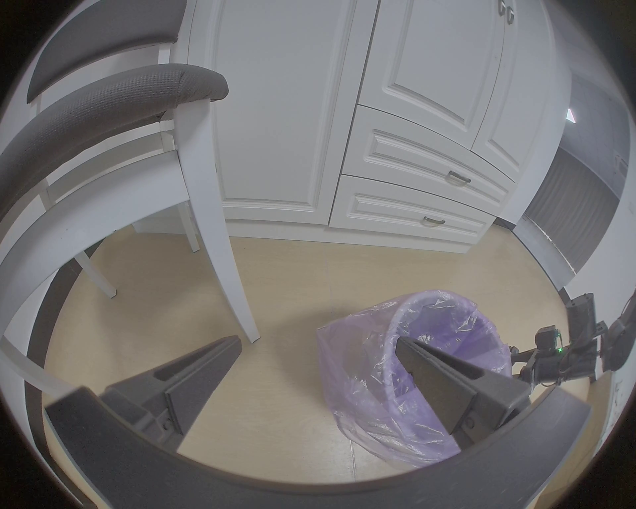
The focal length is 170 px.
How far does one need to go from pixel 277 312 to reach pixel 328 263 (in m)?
0.24

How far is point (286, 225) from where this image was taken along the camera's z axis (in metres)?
0.56

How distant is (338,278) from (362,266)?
0.360 ft

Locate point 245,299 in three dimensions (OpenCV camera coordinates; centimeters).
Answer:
(-10.7, 6.6, 23.9)

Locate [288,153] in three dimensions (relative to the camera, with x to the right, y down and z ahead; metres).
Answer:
(-0.073, -0.256, 0.392)

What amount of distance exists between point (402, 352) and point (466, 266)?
0.92 m

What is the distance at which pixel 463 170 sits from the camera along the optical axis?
1.387ft

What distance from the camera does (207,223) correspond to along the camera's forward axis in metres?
0.13

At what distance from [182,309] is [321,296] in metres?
0.38

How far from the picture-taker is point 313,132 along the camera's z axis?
0.36 meters

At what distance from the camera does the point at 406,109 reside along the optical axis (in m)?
0.31

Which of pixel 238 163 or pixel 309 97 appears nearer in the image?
pixel 309 97

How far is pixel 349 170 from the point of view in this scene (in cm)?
43.4

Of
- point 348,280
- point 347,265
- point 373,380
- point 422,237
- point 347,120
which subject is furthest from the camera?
point 422,237

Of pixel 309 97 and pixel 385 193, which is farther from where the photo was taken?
pixel 385 193

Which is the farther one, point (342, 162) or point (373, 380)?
point (342, 162)

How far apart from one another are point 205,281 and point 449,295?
0.57 m

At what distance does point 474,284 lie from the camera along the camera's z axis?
1.981 feet

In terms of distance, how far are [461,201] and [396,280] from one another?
15.62 inches

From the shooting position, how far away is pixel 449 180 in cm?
45.1

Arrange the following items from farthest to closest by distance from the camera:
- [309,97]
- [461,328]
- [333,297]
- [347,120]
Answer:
[333,297] > [347,120] > [309,97] > [461,328]

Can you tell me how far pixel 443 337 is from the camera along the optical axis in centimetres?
22.9

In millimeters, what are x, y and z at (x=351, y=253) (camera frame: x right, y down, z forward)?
(122, -8, 618)
